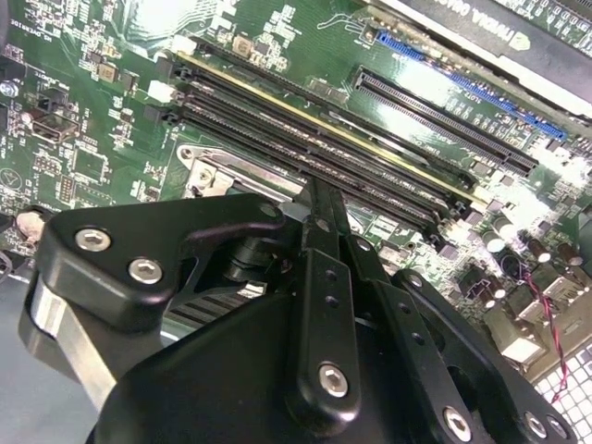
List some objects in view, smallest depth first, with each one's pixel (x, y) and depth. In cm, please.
- green motherboard: [80, 132]; 18.3 cm
- red and black wire: [547, 304]; 19.4 cm

